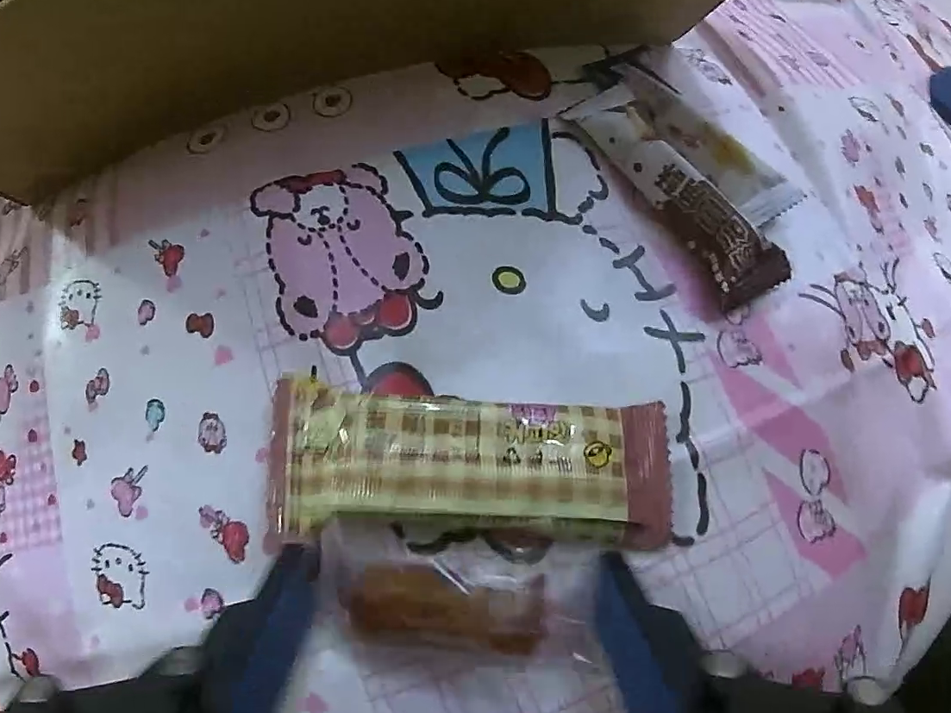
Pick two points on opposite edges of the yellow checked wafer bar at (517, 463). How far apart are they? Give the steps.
Actual span ≈ 9.6 cm
Edge pixels: (270, 458), (669, 467)
Span in pixels = √((669 - 270)² + (467 - 458)²) = 399 px
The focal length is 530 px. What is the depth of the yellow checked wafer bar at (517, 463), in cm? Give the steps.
Distance from the camera = focal length × actual span / span in pixels = 530 × 9.6 / 399 = 12.8 cm
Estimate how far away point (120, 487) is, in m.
0.12
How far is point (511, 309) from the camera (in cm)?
14.1
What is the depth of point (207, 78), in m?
0.13
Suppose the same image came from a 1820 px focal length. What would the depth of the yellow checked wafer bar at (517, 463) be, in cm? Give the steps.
Distance from the camera = focal length × actual span / span in pixels = 1820 × 9.6 / 399 = 43.8 cm
